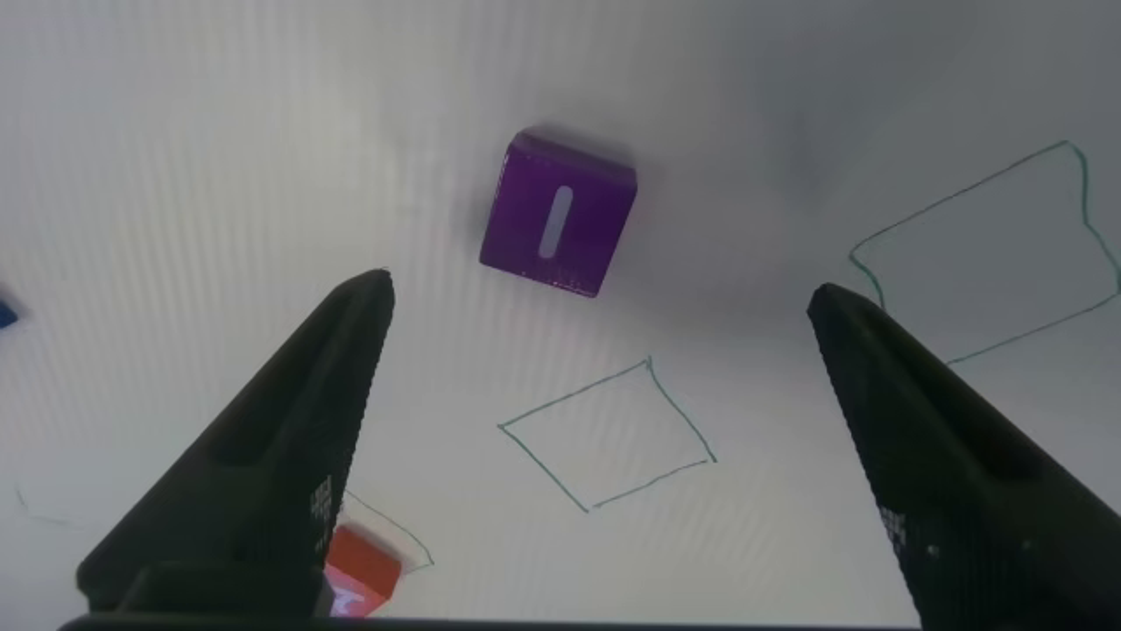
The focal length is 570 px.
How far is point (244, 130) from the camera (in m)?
0.141
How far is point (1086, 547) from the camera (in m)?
0.067
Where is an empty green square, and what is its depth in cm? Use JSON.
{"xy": [610, 435], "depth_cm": 17.8}
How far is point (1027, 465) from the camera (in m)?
0.079
